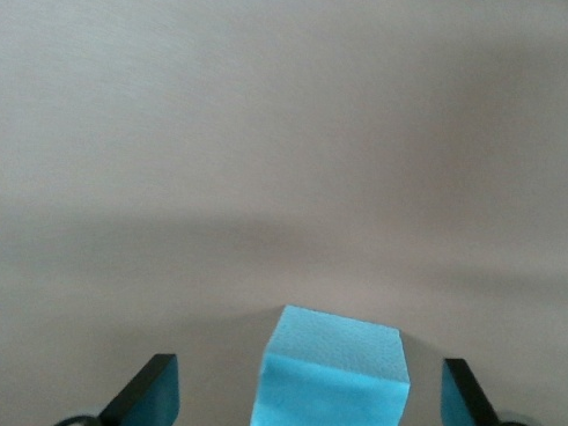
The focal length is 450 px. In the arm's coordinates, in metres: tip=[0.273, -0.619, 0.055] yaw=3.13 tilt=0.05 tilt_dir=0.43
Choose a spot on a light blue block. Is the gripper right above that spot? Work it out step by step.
Light blue block: pixel (333, 384)
Spot straight below the gripper: (312, 374)
Error right in the image: about 0.008 m
Error up in the image: about -0.005 m
Image right, in the arm's axes = (cos(yaw), sin(yaw)) = (cos(3.13), sin(3.13)) = (-1.000, 0.012)
Image up, in the arm's axes = (-sin(yaw), cos(yaw)) = (-0.012, -1.000)
Move = error right * image right + error up * image up = 0.008 * (-1.000, 0.012) + (-0.005) * (-0.012, -1.000) = (-0.008, 0.005) m
Target = tip + move = (0.273, -0.619) + (-0.008, 0.005) = (0.265, -0.614) m
Distance to move = sqrt((-0.008)^2 + 0.005^2) = 0.009 m
Lined up (within 0.02 m)? 0.009 < 0.02, so yes
